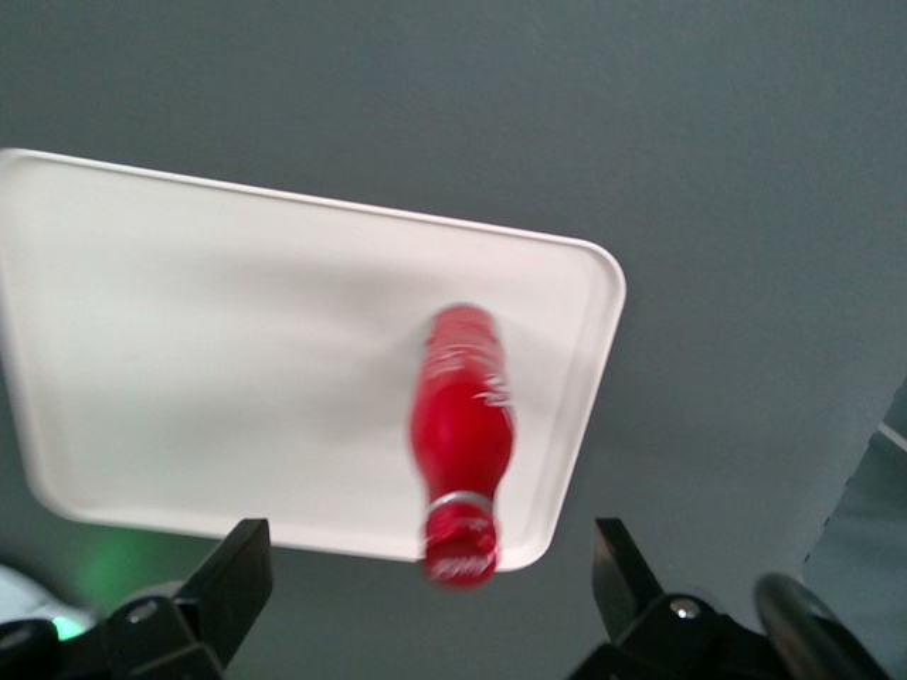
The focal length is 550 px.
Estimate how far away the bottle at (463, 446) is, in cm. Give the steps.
Real size: about 4.1 cm
Edge pixels: (411, 446), (512, 446)
Size in pixels = 512 - 411 = 101 px
Distance from the camera = focal length * real size / size in pixels = 550 * 4.1 / 101 = 22.3 cm
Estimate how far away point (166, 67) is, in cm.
27.0
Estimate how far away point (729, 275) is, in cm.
32.7
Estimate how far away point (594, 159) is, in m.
0.297
